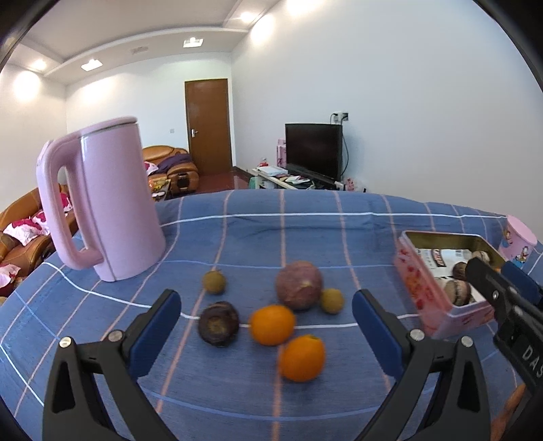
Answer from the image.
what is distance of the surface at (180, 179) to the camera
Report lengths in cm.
~289.0 centimeters

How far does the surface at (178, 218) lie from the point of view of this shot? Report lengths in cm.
~34.5 centimeters

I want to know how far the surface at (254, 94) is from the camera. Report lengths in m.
~2.724 meters

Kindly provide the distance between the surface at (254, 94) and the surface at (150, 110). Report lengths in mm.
~2059 millimeters

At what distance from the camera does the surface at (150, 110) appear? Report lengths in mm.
~3035 millimeters

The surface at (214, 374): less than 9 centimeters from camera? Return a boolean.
False

